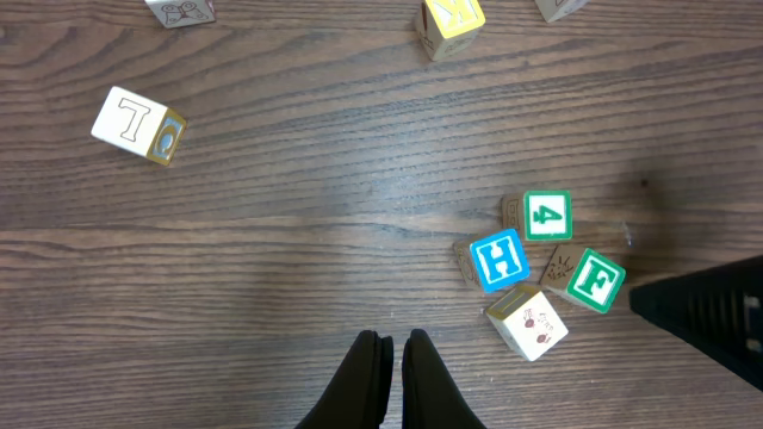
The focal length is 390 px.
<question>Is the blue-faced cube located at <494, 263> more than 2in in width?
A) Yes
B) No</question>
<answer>B) No</answer>
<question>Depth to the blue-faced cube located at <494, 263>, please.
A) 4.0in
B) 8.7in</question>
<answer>B) 8.7in</answer>
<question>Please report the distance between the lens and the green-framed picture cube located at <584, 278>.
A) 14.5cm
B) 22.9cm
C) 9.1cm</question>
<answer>B) 22.9cm</answer>
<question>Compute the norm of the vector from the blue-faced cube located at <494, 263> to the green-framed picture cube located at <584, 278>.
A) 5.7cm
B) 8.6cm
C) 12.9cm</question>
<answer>A) 5.7cm</answer>
